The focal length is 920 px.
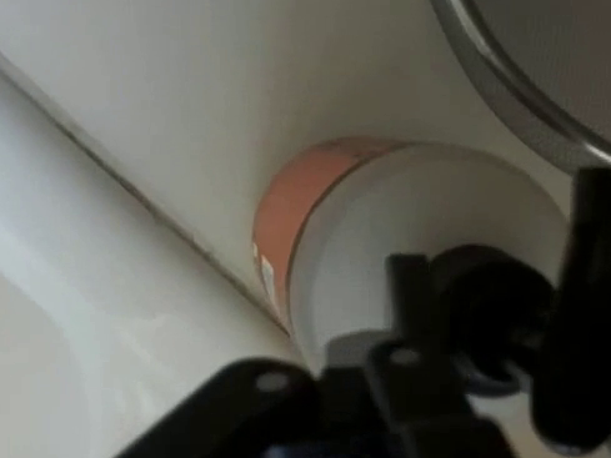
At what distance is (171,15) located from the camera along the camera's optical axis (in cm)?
29.5

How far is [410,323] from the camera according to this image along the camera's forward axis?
0.453ft

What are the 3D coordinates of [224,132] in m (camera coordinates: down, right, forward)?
(-0.032, -0.027, 0.303)

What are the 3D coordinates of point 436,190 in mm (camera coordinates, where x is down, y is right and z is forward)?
(-9, 29, 202)

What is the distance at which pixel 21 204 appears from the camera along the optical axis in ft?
0.95

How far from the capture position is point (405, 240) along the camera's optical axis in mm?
195

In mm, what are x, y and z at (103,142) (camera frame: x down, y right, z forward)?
(-28, -65, 298)

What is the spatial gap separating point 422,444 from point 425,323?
0.132 ft

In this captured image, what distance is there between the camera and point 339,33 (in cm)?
30.4

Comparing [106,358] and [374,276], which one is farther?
[106,358]

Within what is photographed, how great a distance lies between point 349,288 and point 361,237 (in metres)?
0.01

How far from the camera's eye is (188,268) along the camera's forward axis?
30.6 cm

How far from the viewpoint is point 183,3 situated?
0.967 ft

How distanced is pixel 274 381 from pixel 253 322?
0.19 m

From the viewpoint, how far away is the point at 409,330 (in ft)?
0.45

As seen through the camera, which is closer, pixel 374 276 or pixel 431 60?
pixel 374 276

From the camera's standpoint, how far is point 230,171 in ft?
1.00

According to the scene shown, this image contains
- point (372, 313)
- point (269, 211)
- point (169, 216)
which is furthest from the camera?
point (169, 216)

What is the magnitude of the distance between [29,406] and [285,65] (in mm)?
263

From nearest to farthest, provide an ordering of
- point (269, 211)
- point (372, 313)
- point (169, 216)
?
point (372, 313) → point (269, 211) → point (169, 216)

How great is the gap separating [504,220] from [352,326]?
0.04 metres

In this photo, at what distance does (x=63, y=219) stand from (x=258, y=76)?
7.8 centimetres

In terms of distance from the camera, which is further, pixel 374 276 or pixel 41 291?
pixel 41 291
